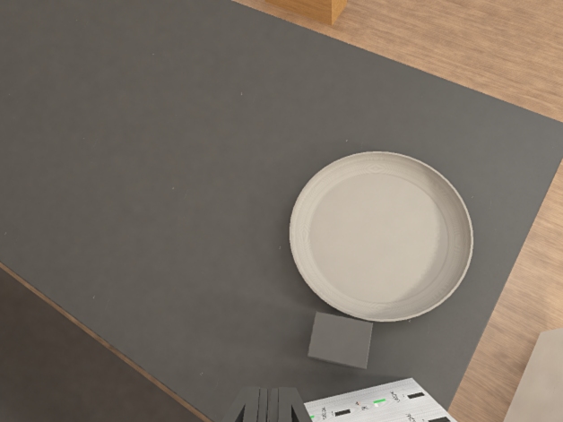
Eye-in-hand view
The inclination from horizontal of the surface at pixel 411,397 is 78°.
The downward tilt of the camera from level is 67°.
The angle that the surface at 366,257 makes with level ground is 0°.
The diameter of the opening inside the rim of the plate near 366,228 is 8.3 in.
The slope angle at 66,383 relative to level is 90°.
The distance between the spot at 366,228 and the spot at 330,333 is 6.0 in.
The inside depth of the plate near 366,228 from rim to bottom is 0.7 in.
